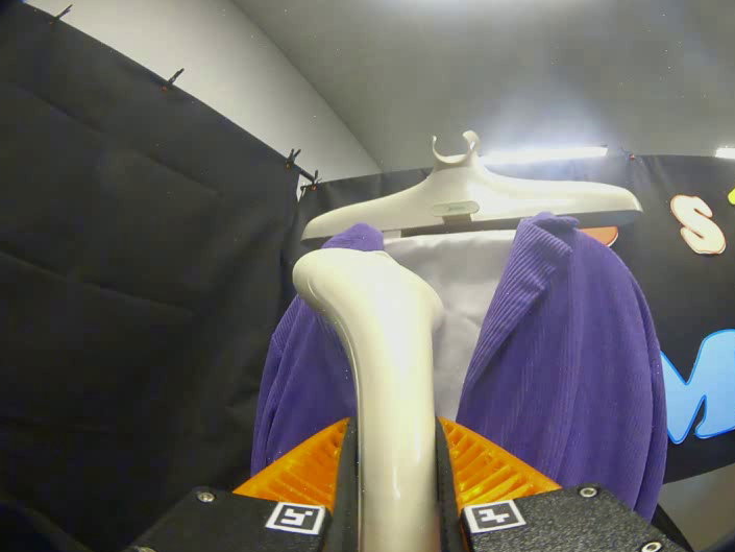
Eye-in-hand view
In this photo, of the steamer at column 389, row 373 and the purple jacket at column 571, row 352, the one closer to the camera is the steamer.
From the lens, the pale shirt at column 469, row 300 is about 277mm away.
In camera coordinates, the surface at column 252, row 125 has a depth of 1713mm.
The surface at column 350, row 180 lies at roughly 1215mm from the camera.
The camera sees the surface at column 650, row 403 at a depth of 178mm.
